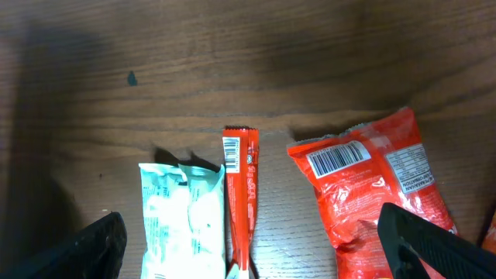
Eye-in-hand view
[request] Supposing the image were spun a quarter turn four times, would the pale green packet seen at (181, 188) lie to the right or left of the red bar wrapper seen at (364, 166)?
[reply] Left
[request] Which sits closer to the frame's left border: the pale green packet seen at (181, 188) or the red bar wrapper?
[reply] The pale green packet
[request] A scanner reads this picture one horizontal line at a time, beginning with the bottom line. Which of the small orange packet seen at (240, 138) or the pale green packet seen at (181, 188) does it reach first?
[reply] The pale green packet
